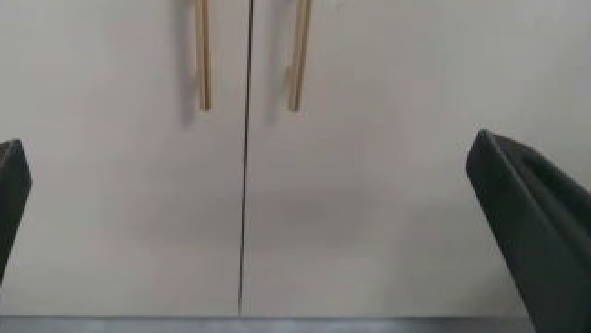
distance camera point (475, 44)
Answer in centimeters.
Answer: Maybe 53.9cm.
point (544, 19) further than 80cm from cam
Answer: No.
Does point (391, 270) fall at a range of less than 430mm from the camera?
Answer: No.
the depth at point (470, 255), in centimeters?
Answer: 80.6cm or so.
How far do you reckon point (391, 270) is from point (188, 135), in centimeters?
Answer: They're about 37.4cm apart.
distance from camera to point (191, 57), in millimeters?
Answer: The camera is 505mm from point (191, 57).
